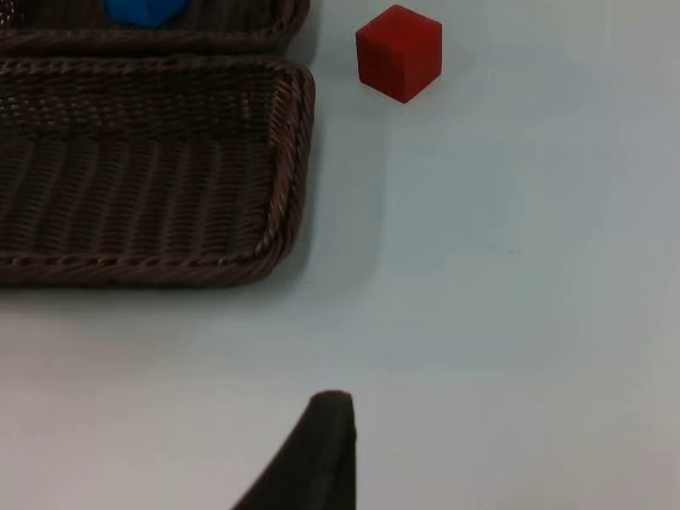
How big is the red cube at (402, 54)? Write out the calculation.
True span: about 7.7 cm
Endpoints: (356, 35), (441, 71)
Span in the image = sqrt((441 - 356)^2 + (71 - 35)^2) = 92 px
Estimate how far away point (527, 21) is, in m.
0.66
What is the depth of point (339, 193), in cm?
53.2
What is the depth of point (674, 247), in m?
0.49
